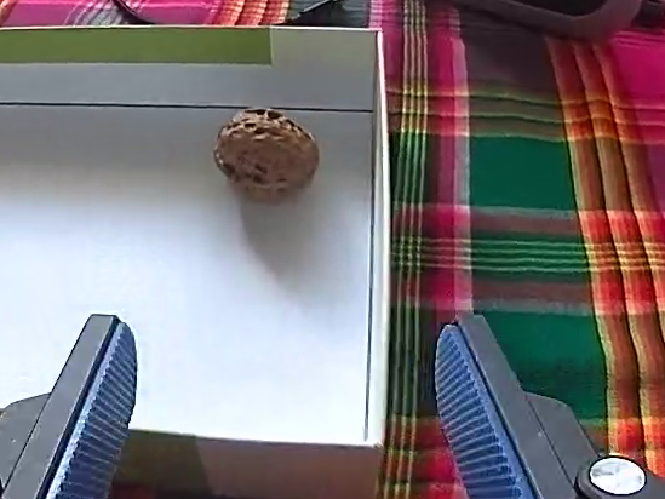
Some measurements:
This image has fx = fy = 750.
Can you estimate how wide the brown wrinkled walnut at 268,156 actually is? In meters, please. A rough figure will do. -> 0.03 meters
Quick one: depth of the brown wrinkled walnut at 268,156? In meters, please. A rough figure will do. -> 0.22 meters
